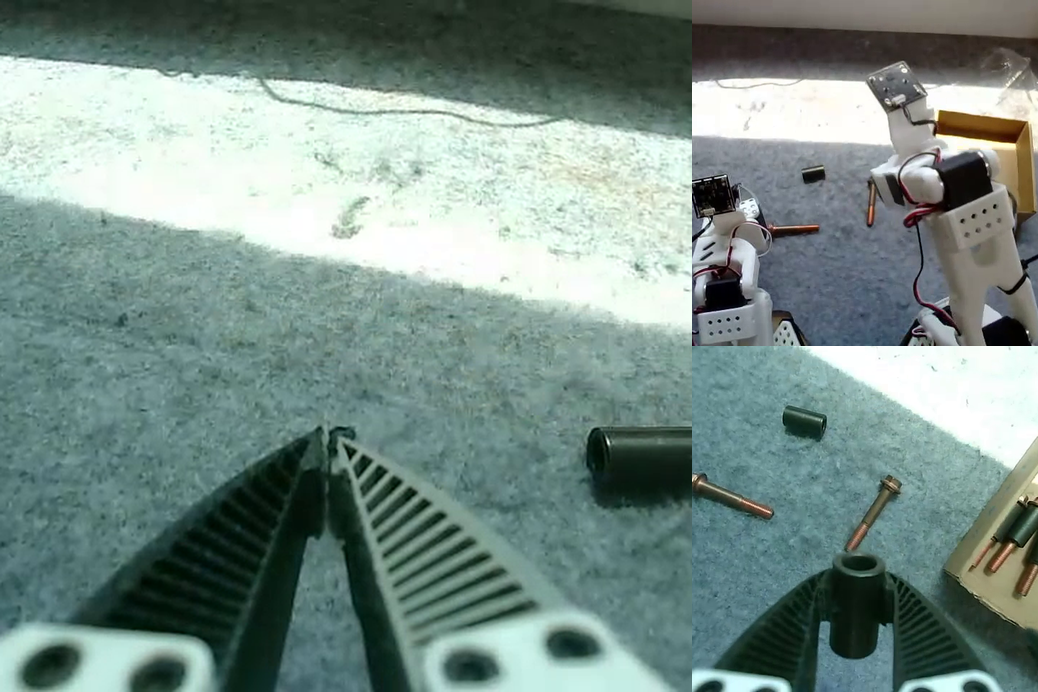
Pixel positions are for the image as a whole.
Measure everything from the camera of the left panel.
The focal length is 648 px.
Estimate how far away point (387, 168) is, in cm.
29.5
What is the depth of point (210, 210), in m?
0.274
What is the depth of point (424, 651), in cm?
7.8
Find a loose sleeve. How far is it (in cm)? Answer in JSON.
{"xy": [654, 454], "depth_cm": 19.6}
